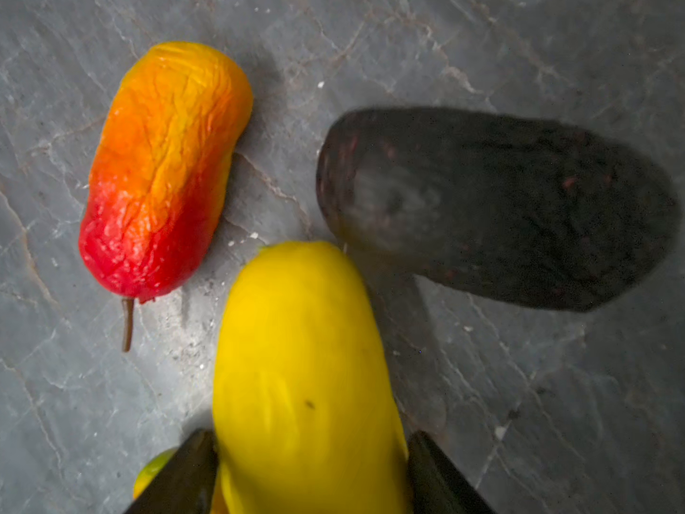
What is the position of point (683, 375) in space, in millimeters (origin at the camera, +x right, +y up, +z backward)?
(117, -38, -120)

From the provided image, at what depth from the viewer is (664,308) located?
12.0 cm

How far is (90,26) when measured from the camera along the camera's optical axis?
0.124 meters

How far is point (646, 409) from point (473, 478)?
0.064 metres

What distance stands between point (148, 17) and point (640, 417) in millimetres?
231

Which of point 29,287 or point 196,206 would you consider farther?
point 29,287

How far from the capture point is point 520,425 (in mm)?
122

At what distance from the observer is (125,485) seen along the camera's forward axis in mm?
126

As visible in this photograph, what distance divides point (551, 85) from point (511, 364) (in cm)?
9.4

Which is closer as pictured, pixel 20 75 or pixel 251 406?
pixel 251 406

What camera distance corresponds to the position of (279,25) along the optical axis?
122 mm

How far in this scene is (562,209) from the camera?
0.273 feet

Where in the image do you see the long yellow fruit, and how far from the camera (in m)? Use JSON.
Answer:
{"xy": [303, 361], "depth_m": 0.080}

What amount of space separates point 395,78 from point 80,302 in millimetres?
151

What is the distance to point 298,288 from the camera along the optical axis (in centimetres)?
8.9

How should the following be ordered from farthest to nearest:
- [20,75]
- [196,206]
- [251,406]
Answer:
[20,75], [196,206], [251,406]

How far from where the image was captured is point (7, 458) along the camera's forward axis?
0.127 m

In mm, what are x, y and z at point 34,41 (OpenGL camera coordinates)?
(-130, 85, -125)
